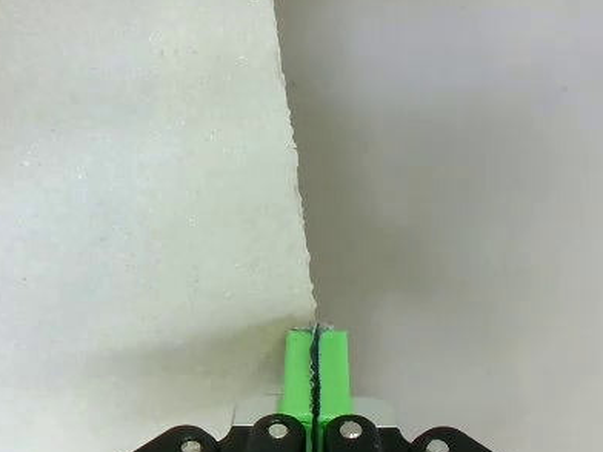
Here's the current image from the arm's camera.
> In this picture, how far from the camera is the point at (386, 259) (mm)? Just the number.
215
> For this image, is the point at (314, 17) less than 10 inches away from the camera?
yes
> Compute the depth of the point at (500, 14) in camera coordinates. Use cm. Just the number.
18.2
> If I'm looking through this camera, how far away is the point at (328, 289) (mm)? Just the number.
221
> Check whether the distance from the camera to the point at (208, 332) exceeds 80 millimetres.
yes
